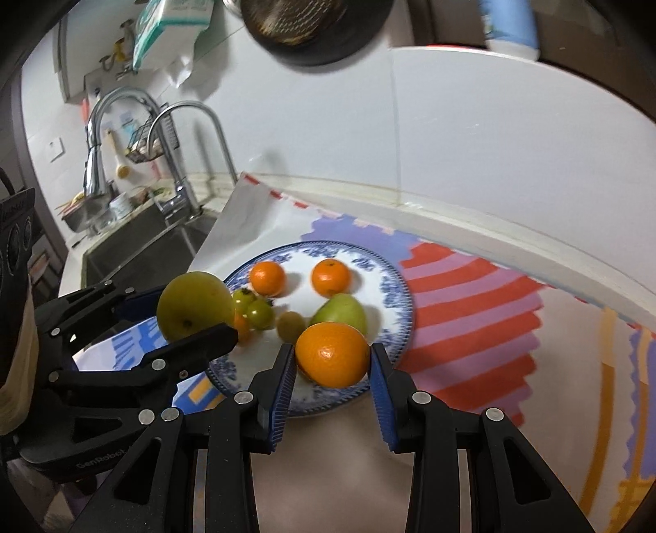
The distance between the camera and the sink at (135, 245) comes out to 528 millimeters.
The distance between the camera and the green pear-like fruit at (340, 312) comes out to 190 millimeters.
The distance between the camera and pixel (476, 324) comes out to 212 millimeters.
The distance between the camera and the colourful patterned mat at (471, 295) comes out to 239 millimeters.
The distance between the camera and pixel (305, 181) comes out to 387 millimeters.
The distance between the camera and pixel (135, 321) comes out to 126 millimeters.
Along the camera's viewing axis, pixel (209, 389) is 201 millimeters out.
